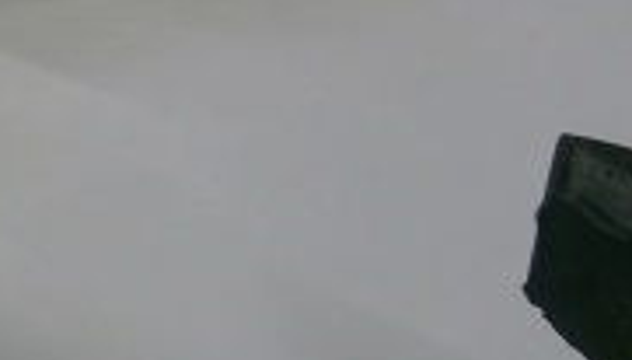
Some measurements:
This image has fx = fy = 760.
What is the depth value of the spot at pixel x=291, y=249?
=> 19.6 centimetres.
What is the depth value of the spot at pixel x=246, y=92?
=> 24.3 centimetres.
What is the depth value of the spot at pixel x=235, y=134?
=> 22.7 centimetres.
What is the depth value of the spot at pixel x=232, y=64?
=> 25.4 centimetres.
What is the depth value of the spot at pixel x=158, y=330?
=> 17.3 centimetres.
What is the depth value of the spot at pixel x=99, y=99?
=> 23.2 centimetres.
